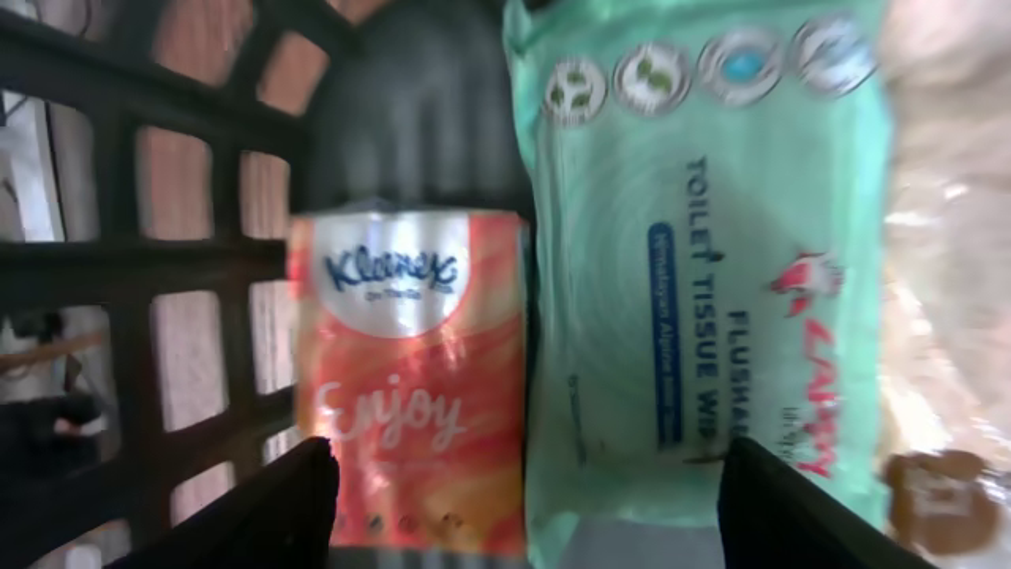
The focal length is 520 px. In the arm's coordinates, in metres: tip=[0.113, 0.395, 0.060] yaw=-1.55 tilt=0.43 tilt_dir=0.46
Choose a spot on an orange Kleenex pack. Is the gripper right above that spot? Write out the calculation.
Orange Kleenex pack: at (420, 380)
Going straight down, the gripper lands at: (514, 442)
Offset right in the picture ≈ -0.020 m
Offset up in the picture ≈ 0.012 m
Picture right, in the arm's axes = (cos(yaw), sin(yaw)) = (cos(-1.55), sin(-1.55)) = (0.021, -1.000)
Picture up, in the arm's axes = (-sin(yaw), cos(yaw)) = (1.000, 0.021)
Move = offset right × picture right + offset up × picture up = -0.020 × (0.021, -1.000) + 0.012 × (1.000, 0.021) = (0.012, 0.020) m
New position = tip + move = (0.113, 0.395) + (0.012, 0.020) = (0.125, 0.415) m
Distance to move = √(0.012² + 0.020²) = 0.023 m
Lined up (within 0.02 m)? 0.023 ≥ 0.02, so no
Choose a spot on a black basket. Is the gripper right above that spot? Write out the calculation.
Black basket: at (142, 271)
Going straight down, the gripper lands at: (514, 442)
Offset right in the picture ≈ -0.060 m
Offset up in the picture ≈ 0.035 m
Picture right, in the arm's axes = (cos(yaw), sin(yaw)) = (cos(-1.55), sin(-1.55)) = (0.021, -1.000)
Picture up, in the arm's axes = (-sin(yaw), cos(yaw)) = (1.000, 0.021)
Move = offset right × picture right + offset up × picture up = -0.060 × (0.021, -1.000) + 0.035 × (1.000, 0.021) = (0.034, 0.061) m
New position = tip + move = (0.113, 0.395) + (0.034, 0.061) = (0.147, 0.456) m
Distance to move = √(0.034² + 0.061²) = 0.070 m
Lined up (within 0.02 m)? 0.070 ≥ 0.02, so no
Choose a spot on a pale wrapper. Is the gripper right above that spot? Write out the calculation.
Pale wrapper: at (932, 490)
Going straight down, the gripper lands at: (514, 442)
Offset right in the picture ≈ 0.087 m
Offset up in the picture ≈ -0.009 m
Picture right, in the arm's axes = (cos(yaw), sin(yaw)) = (cos(-1.55), sin(-1.55)) = (0.021, -1.000)
Picture up, in the arm's axes = (-sin(yaw), cos(yaw)) = (1.000, 0.021)
Move = offset right × picture right + offset up × picture up = 0.087 × (0.021, -1.000) + (-0.009) × (1.000, 0.021) = (-0.007, -0.087) m
New position = tip + move = (0.113, 0.395) + (-0.007, -0.087) = (0.106, 0.308) m
Distance to move = √((-0.007)² + (-0.087)²) = 0.087 m
Lined up (within 0.02 m)? 0.087 ≥ 0.02, so no
